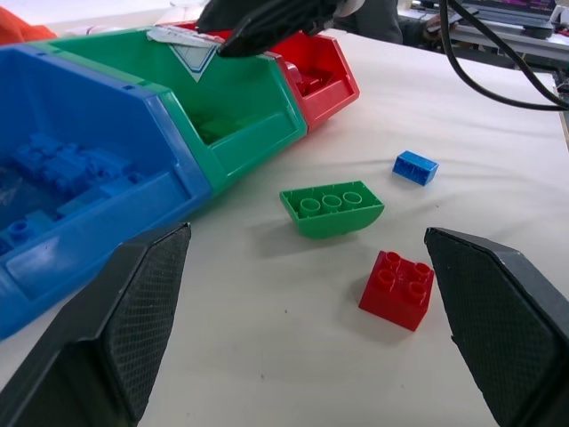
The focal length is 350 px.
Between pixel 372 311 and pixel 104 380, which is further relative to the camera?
pixel 372 311

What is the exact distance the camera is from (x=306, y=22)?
252 millimetres

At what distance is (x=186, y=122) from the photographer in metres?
0.20

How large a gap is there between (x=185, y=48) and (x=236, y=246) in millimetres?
193

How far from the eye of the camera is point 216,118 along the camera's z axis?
311 mm

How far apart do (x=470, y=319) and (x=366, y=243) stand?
5.69 inches

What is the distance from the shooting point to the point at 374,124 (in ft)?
1.22

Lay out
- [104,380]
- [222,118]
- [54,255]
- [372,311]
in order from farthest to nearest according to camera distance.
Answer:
[222,118]
[372,311]
[54,255]
[104,380]

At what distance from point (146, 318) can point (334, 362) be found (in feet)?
0.37

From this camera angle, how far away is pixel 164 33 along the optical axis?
30.3 centimetres

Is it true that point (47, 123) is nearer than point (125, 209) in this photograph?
No

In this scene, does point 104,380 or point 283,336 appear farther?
point 283,336

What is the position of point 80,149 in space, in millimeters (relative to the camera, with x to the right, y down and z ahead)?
(-141, -45, 241)

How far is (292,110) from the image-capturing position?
27.5 centimetres

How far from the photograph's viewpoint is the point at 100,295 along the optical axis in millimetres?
63

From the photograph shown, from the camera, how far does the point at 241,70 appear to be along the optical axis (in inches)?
11.06

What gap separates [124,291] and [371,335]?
13.6 cm

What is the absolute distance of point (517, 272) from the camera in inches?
2.73

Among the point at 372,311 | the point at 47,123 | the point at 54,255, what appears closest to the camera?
the point at 54,255

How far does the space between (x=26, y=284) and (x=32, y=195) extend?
4.72 inches

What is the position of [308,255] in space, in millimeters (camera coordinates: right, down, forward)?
(15, 25, 211)

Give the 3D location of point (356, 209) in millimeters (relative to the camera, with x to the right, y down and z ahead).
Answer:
(44, -3, 211)

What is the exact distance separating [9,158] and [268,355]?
0.740 ft
